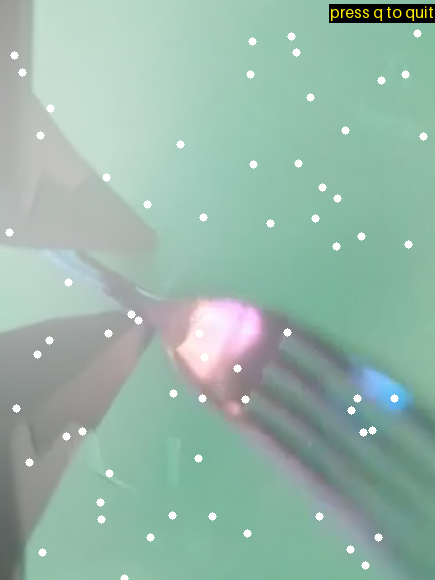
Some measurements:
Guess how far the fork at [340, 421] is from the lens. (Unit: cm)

9.2 cm.

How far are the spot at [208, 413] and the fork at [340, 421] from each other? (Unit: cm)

2.4 cm.

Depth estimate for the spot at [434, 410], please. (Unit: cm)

8.7 cm.

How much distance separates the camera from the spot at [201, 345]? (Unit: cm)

9.7 cm.

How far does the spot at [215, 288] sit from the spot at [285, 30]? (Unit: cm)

5.0 cm.

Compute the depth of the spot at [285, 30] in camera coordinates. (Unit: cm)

9.0 cm.

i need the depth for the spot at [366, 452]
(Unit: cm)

9.1 cm.

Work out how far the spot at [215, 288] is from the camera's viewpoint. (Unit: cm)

9.7 cm.

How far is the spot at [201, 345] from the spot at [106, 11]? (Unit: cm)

7.0 cm.

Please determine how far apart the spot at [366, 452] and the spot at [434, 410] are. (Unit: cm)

1.4 cm.

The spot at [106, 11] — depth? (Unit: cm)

10.0 cm.

